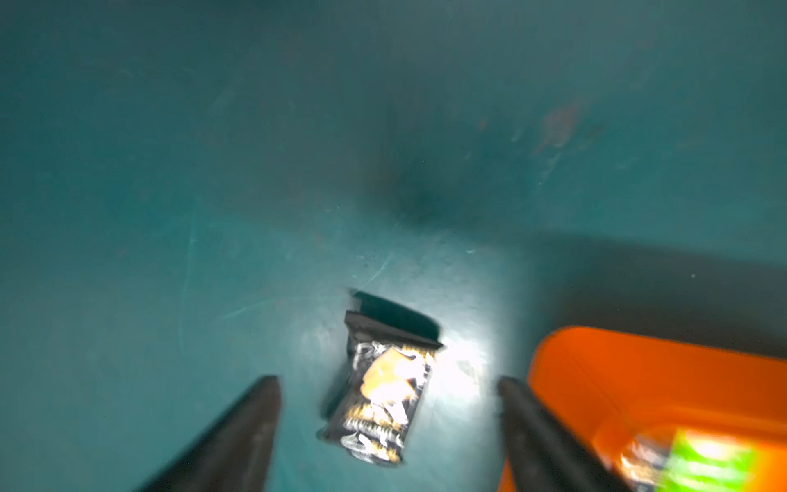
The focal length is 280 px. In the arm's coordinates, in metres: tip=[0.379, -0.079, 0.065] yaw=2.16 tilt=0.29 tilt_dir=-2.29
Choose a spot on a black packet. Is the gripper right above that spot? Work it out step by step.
Black packet: pixel (392, 356)
Going straight down, the gripper lands at: (397, 330)
Error right in the image ≈ -0.002 m
Error up in the image ≈ -0.011 m
Image right, in the arm's axes = (cos(yaw), sin(yaw)) = (cos(2.16), sin(2.16)) = (-0.556, 0.831)
Image up, in the arm's axes = (-sin(yaw), cos(yaw)) = (-0.831, -0.556)
Move = error right × image right + error up × image up = -0.002 × (-0.556, 0.831) + (-0.011) × (-0.831, -0.556) = (0.010, 0.004) m
Goal = tip + move = (0.379, -0.079) + (0.010, 0.004) = (0.389, -0.075) m
Length of the move = √(0.010² + 0.004²) = 0.011 m
Lined up (within 0.02 m)? 0.011 < 0.02, so yes
